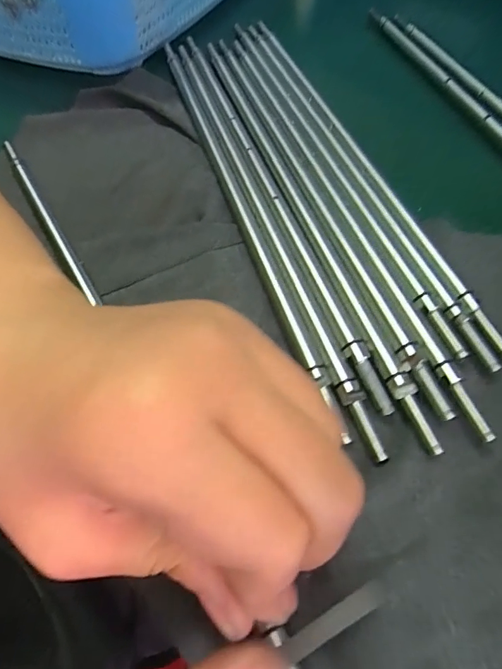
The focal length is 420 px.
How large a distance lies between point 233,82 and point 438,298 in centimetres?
17.6

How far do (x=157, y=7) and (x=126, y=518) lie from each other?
29.5 cm

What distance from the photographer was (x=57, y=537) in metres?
0.100

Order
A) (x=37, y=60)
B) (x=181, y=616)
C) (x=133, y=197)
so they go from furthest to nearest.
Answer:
(x=37, y=60) > (x=133, y=197) > (x=181, y=616)

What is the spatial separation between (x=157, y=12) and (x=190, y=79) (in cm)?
5.8

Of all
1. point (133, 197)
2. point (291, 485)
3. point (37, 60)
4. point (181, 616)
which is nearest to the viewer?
point (291, 485)

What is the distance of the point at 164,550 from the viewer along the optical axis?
0.336 ft

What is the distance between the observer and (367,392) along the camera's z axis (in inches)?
5.53

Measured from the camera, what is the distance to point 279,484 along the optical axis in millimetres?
85

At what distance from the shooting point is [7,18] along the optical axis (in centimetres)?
25.2

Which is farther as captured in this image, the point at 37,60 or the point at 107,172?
the point at 37,60

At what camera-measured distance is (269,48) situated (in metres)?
0.266

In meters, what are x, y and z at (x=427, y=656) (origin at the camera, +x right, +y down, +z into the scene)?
(0.043, 0.078, 0.103)

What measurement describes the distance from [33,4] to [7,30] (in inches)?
1.41

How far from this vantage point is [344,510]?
89 mm

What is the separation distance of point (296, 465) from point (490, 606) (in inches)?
2.80

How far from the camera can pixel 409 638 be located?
0.344 feet

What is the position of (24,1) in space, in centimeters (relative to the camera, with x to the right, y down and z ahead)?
(-12.8, -18.9, 24.0)

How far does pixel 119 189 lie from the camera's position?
215mm

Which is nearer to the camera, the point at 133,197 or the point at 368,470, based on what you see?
the point at 368,470

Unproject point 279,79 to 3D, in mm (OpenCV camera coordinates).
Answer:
(16, -148, 245)

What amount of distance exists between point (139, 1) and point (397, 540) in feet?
1.017
